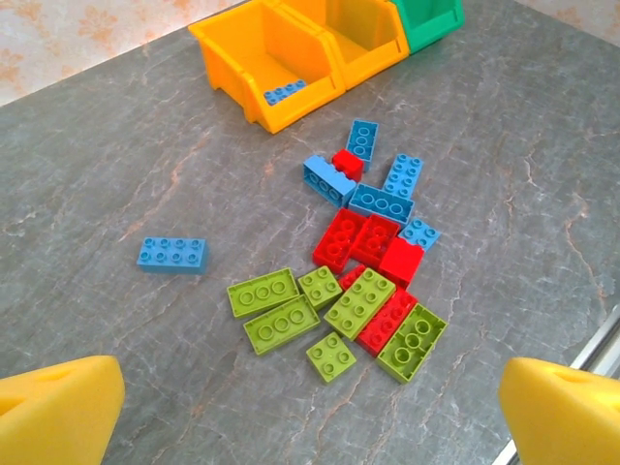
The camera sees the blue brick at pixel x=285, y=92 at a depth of 0.500 meters.
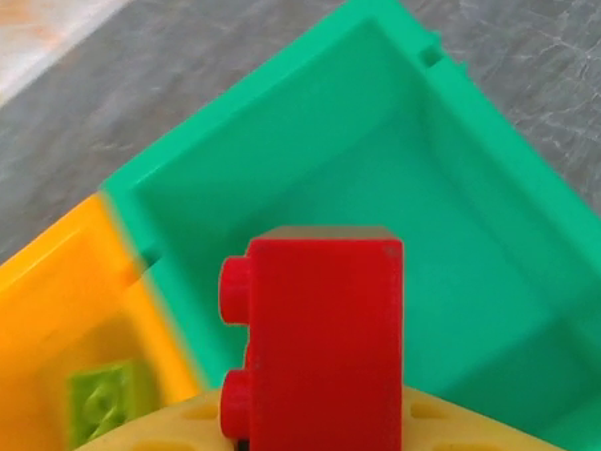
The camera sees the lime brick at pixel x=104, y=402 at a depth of 0.231 meters.
